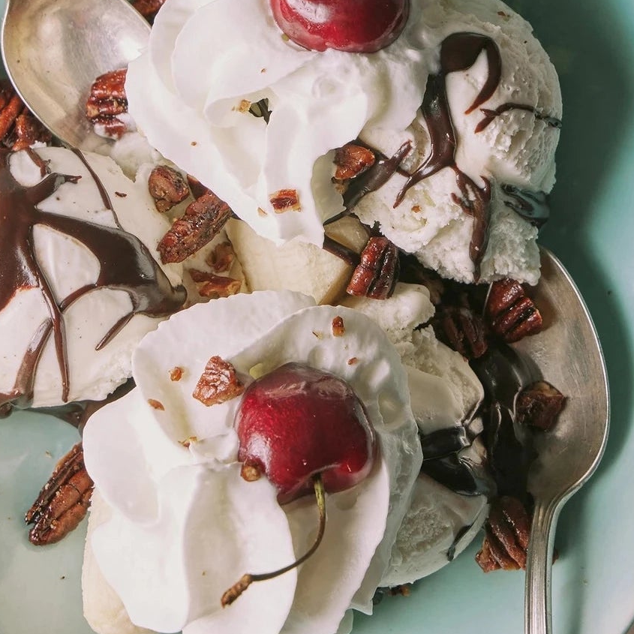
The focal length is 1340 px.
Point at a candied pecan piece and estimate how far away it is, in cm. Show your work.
Position in the image: (61, 500)
Edge pixels: (40, 544), (80, 443)
Span in pixels = √((80 − 40)² + (544 − 443)²) = 109 px
True span ≈ 2.2 cm
Depth = focal length × true span / span in pixels = 1340 × 2.2 / 109 = 27.0 cm
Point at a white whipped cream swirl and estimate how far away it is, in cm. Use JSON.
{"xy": [261, 61], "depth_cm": 23.3}
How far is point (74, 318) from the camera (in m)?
0.253
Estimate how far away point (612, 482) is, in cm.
26.1
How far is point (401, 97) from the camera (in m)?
0.236
